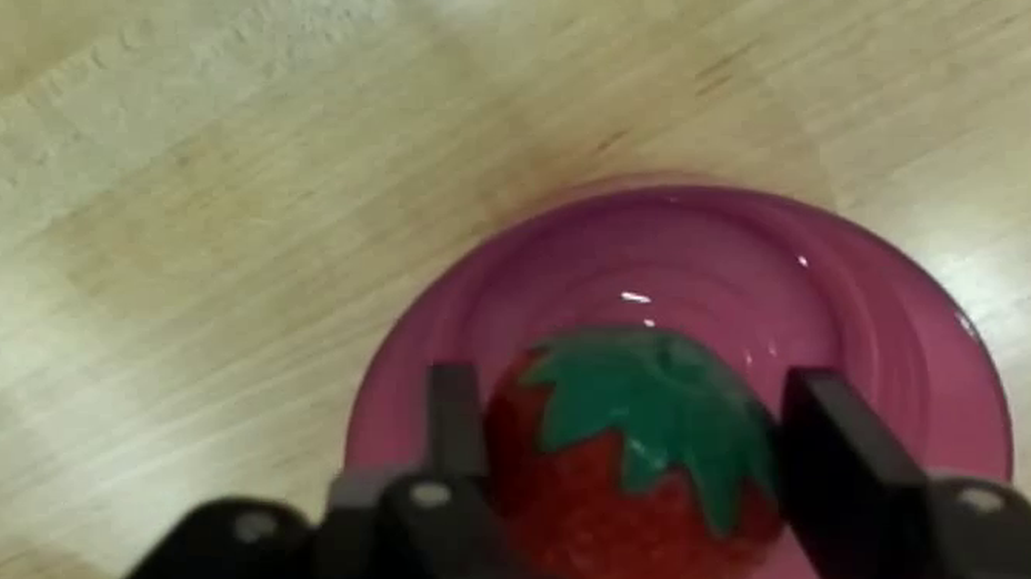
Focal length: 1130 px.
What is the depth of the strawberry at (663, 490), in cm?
15.4
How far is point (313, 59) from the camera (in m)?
0.224
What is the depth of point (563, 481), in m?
0.150
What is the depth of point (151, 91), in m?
0.229
